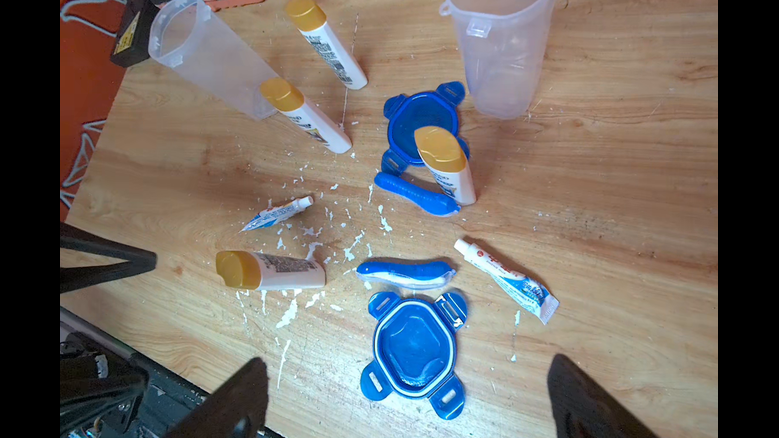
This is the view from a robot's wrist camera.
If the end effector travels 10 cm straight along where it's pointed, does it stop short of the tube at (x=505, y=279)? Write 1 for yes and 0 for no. 1
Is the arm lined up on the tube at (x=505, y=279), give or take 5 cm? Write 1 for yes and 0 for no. 0
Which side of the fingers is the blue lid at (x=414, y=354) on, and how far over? right by 0.3 cm
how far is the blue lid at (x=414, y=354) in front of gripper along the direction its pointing 13.7 cm
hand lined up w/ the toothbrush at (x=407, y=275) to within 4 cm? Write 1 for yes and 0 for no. 0
